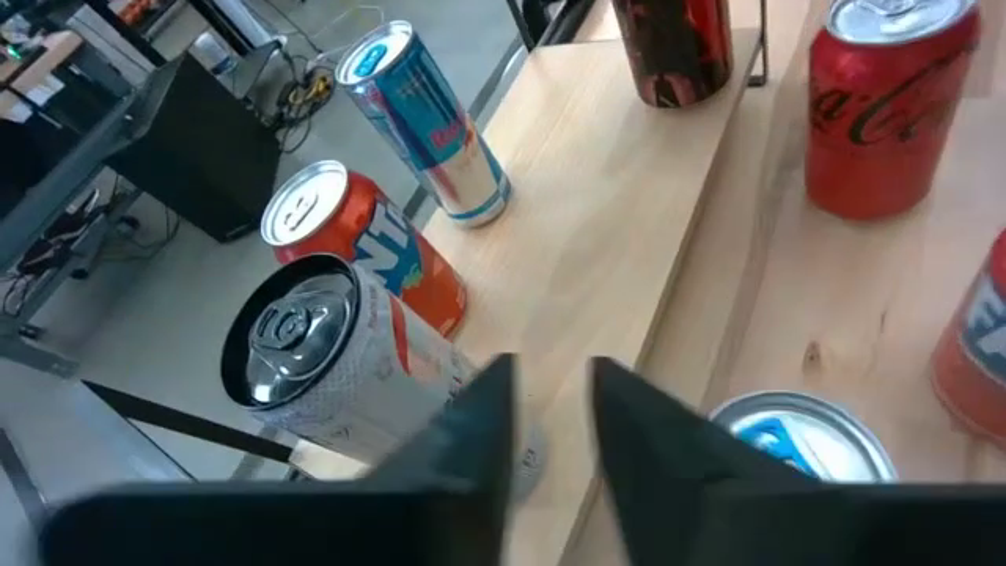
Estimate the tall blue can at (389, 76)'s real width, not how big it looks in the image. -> 4.8 centimeters.
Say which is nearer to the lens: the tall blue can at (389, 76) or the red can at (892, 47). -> The red can.
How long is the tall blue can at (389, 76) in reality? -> 13.9 centimeters.
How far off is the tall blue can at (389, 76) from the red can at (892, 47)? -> 23.8 centimeters.
